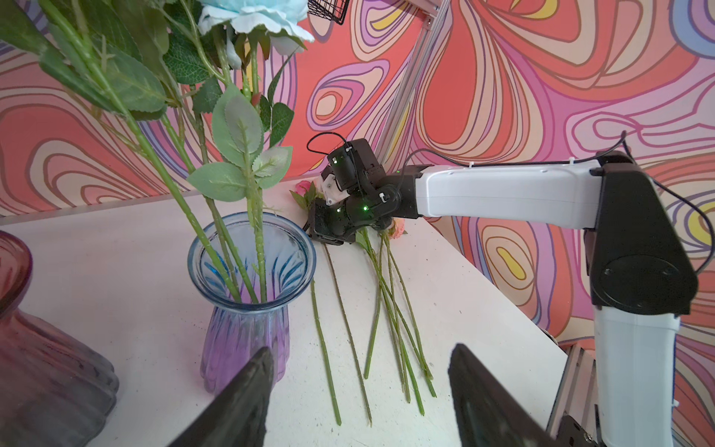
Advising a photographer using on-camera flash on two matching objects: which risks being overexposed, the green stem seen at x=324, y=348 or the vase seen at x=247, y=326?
The vase.

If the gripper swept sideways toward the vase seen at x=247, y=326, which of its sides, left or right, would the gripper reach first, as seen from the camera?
Right.

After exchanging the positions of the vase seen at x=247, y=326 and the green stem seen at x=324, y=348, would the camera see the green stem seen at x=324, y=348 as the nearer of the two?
Yes.

